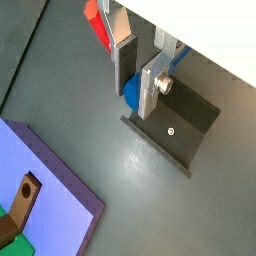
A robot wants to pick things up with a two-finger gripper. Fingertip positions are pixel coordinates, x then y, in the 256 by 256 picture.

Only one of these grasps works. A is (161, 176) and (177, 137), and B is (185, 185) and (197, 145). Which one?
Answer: A

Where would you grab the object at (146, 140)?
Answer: [[150, 154], [159, 135]]

